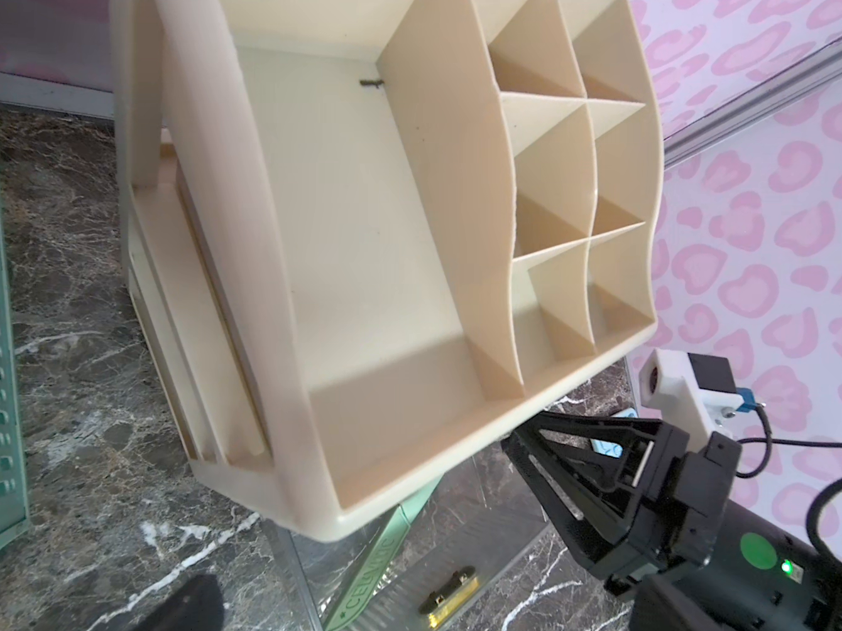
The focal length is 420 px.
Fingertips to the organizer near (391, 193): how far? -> Roughly 13.4 centimeters.
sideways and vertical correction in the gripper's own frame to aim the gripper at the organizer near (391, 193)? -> Left 1.3 centimeters, then up 6.7 centimeters.
